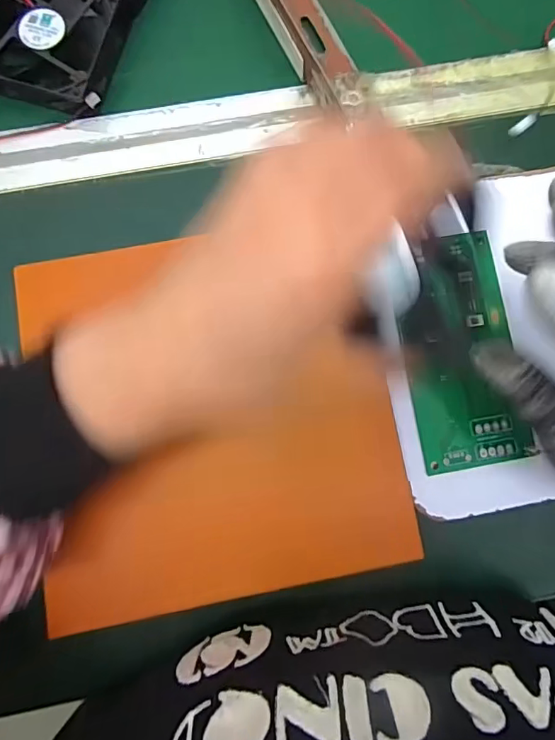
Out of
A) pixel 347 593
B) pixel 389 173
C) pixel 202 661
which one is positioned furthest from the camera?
pixel 347 593

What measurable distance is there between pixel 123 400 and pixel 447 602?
19.7 centimetres

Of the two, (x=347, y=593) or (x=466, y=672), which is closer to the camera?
(x=466, y=672)

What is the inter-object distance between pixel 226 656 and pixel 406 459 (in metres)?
0.132

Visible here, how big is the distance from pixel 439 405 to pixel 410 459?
36 millimetres

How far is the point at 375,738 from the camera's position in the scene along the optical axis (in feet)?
0.685

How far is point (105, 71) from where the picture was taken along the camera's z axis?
11.92 inches

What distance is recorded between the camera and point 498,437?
0.925ft

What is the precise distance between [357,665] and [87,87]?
0.349 m

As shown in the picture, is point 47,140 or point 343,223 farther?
point 47,140

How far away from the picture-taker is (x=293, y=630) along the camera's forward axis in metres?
0.256

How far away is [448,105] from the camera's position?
301mm

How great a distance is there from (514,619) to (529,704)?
4.3 centimetres

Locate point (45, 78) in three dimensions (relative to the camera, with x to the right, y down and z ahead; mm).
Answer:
(-147, -187, 293)

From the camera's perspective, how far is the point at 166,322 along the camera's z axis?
0.586 feet

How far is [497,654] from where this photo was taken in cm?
23.1

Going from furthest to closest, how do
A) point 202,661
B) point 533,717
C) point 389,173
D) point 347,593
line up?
point 347,593 → point 202,661 → point 533,717 → point 389,173

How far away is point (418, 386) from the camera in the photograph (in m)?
0.286

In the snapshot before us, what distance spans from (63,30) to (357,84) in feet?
0.630

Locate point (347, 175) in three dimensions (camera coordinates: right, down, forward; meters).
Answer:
(0.024, -0.067, 0.158)

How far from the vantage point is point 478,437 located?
283 mm

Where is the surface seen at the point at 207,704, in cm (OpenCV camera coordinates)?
(-2.8, 13.5, 22.6)

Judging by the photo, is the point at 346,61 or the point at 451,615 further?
the point at 346,61
